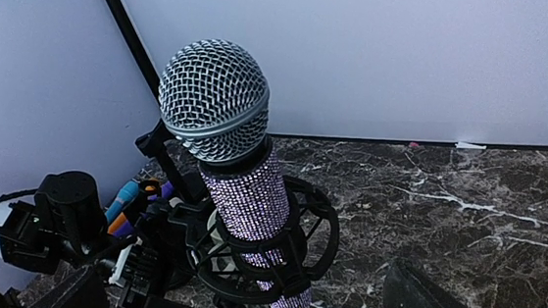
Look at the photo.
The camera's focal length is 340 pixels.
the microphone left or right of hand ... left
